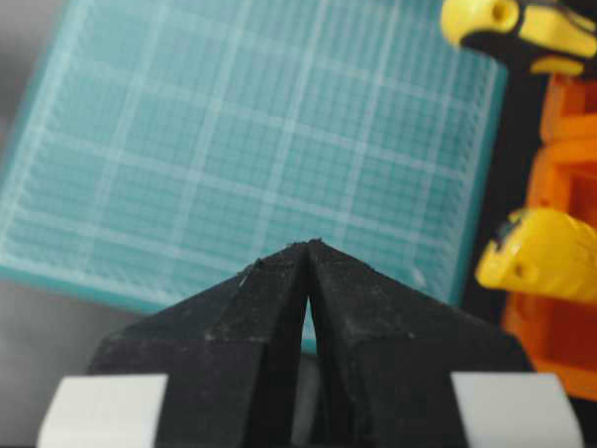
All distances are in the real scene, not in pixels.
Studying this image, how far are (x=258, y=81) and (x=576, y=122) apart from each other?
198 mm

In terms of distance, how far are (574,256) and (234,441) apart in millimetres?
217

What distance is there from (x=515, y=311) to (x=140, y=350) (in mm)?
217

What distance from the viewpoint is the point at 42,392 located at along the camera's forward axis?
14.39 inches

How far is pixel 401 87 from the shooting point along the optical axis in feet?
1.38

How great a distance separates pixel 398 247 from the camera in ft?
1.35

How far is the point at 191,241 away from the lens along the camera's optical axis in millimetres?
382

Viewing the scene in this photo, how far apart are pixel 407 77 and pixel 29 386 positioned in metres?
0.30

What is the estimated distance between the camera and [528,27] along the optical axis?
0.772 ft

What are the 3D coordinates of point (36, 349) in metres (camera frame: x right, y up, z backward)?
(-0.151, -0.072, -0.368)

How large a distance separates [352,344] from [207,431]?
0.089ft

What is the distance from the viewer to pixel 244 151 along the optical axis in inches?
15.51

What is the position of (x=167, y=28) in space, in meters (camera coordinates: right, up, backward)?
(-0.079, 0.119, -0.393)

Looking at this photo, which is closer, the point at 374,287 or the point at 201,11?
the point at 374,287

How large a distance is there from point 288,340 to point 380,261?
324 mm

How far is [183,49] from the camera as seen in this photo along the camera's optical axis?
0.40m

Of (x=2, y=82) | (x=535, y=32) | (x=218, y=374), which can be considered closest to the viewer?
(x=218, y=374)

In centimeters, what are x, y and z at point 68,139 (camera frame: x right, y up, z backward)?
(-13.3, 4.9, -37.3)

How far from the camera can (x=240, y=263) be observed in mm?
386

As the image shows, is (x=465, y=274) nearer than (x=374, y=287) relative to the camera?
No

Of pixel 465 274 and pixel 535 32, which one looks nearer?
pixel 535 32

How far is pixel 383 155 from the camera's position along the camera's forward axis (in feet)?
1.35

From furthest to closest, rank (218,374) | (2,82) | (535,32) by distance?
1. (2,82)
2. (535,32)
3. (218,374)
